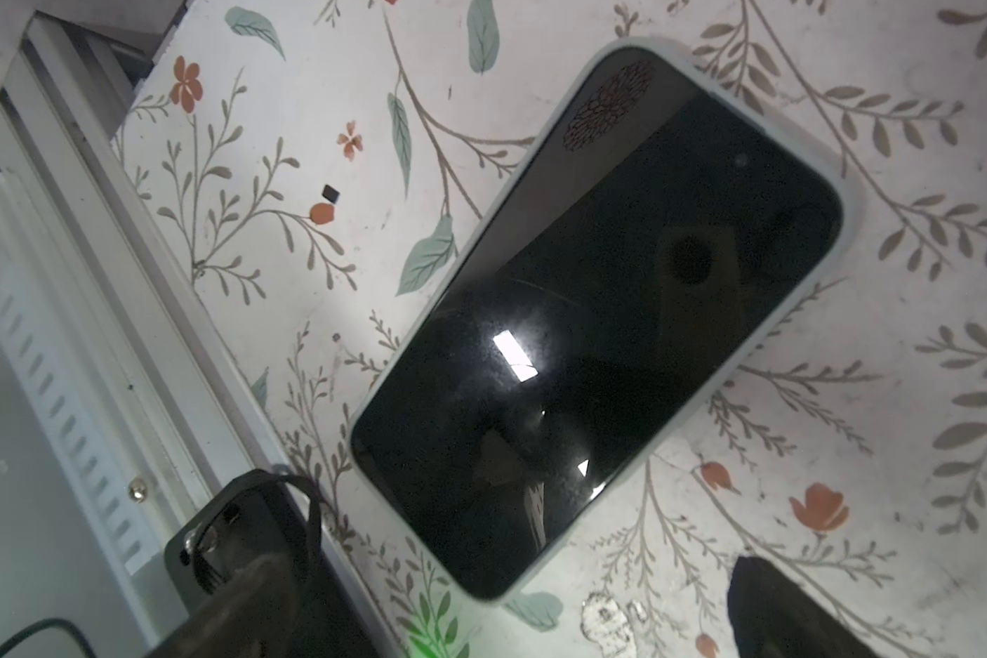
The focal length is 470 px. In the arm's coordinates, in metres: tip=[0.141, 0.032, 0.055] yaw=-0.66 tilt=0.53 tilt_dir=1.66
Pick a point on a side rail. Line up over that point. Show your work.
Side rail: pixel (95, 305)
Going straight down, the gripper lands at: (561, 493)
Error right in the picture ≈ -0.222 m
Error up in the picture ≈ 0.044 m
Picture right, in the arm's axes = (cos(yaw), sin(yaw)) = (cos(-0.66), sin(-0.66)) = (0.790, -0.613)
Picture up, in the arm's axes = (-sin(yaw), cos(yaw)) = (0.613, 0.790)
Move = error right × picture right + error up × picture up = -0.222 × (0.790, -0.613) + 0.044 × (0.613, 0.790) = (-0.148, 0.171) m
Goal = tip + move = (0.141, 0.032) + (-0.148, 0.171) = (-0.007, 0.203) m
Length of the move = √((-0.148)² + 0.171²) = 0.226 m
Already lined up (within 0.02 m)? 0.226 ≥ 0.02, so no
